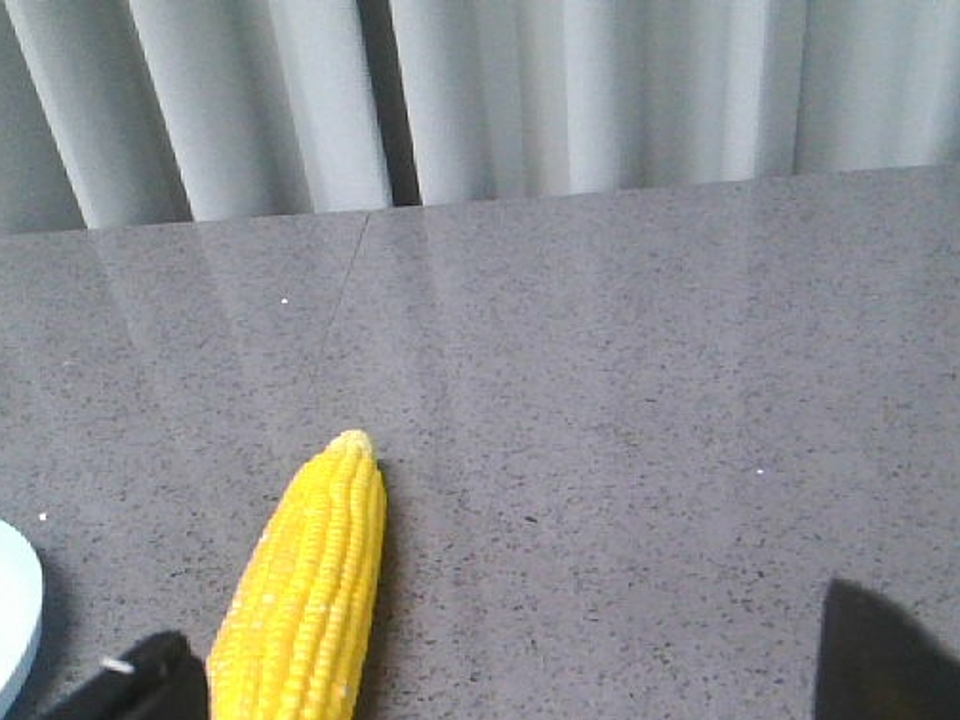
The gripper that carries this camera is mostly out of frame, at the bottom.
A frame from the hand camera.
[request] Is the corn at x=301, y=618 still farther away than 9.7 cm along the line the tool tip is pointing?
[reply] Yes
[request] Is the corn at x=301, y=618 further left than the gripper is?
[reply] Yes
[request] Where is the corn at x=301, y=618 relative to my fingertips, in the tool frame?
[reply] Left 7.1 cm, down 9.8 cm, forward 17.7 cm
